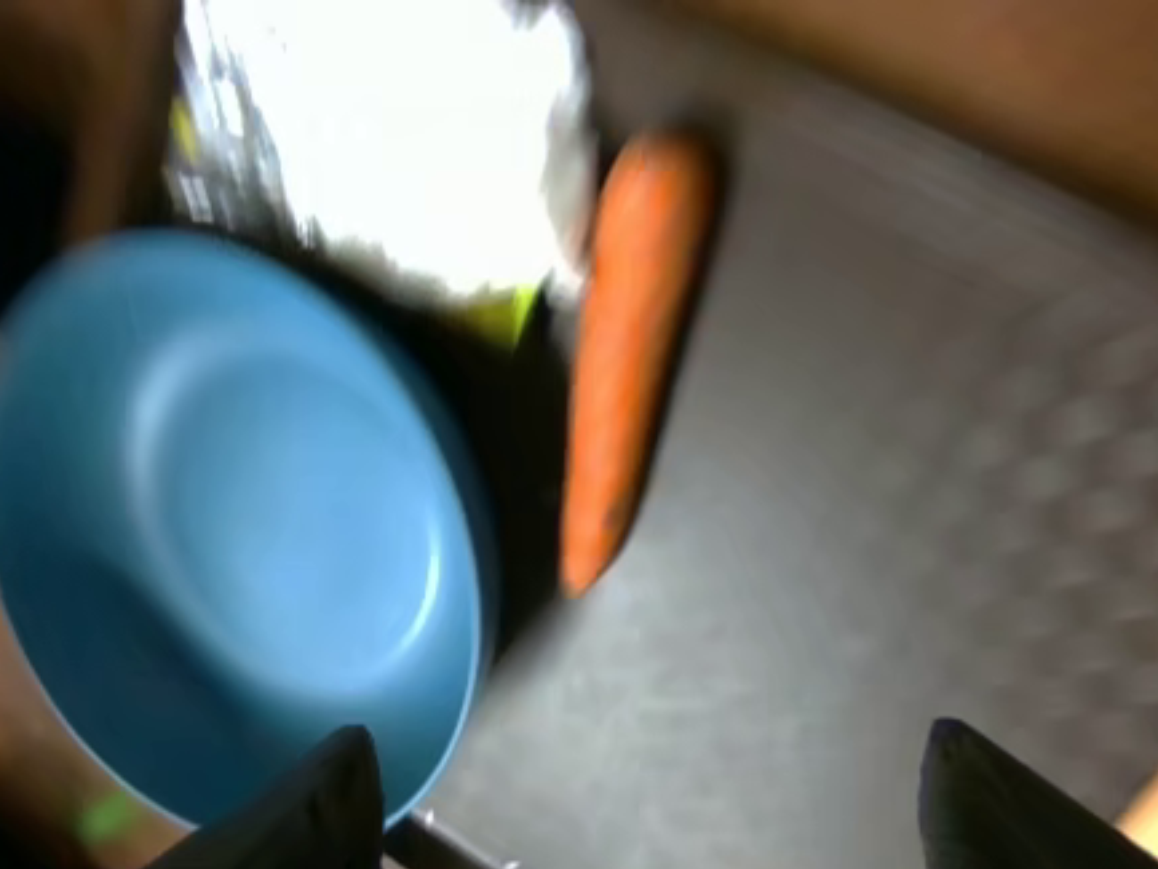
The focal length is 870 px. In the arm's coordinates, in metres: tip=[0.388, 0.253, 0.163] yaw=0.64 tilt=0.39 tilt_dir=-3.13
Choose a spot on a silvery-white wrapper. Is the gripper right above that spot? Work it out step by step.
Silvery-white wrapper: pixel (386, 145)
Going straight down, the gripper lands at: (819, 487)
Error right in the image ≈ -0.123 m
Error up in the image ≈ 0.095 m
Image right, in the arm's axes = (cos(yaw), sin(yaw)) = (cos(0.64), sin(0.64)) = (0.802, 0.597)
Image up, in the arm's axes = (-sin(yaw), cos(yaw)) = (-0.597, 0.802)
Move = error right × image right + error up × image up = -0.123 × (0.802, 0.597) + 0.095 × (-0.597, 0.802) = (-0.155, 0.003) m
New position = tip + move = (0.388, 0.253) + (-0.155, 0.003) = (0.233, 0.256) m
Length of the move = √((-0.155)² + 0.003²) = 0.155 m
Lined up (within 0.02 m)? 0.155 ≥ 0.02, so no
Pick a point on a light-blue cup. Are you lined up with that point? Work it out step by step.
Light-blue cup: pixel (231, 498)
Going straight down, the gripper lands at: (819, 487)
Error right in the image ≈ -0.216 m
Error up in the image ≈ -0.022 m
Image right, in the arm's axes = (cos(yaw), sin(yaw)) = (cos(0.64), sin(0.64)) = (0.802, 0.597)
Image up, in the arm's axes = (-sin(yaw), cos(yaw)) = (-0.597, 0.802)
Move = error right × image right + error up × image up = -0.216 × (0.802, 0.597) + (-0.022) × (-0.597, 0.802) = (-0.160, -0.147) m
New position = tip + move = (0.388, 0.253) + (-0.160, -0.147) = (0.228, 0.106) m
Length of the move = √((-0.160)² + (-0.147)²) = 0.217 m
Lined up (within 0.02 m)? 0.217 ≥ 0.02, so no
